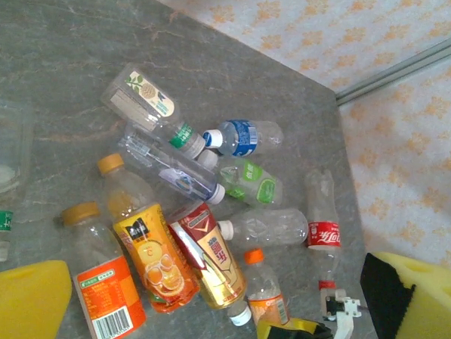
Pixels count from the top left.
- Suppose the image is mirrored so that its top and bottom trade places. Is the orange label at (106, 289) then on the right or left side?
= left
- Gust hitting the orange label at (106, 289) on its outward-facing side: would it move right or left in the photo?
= right
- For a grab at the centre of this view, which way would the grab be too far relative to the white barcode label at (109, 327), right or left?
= right
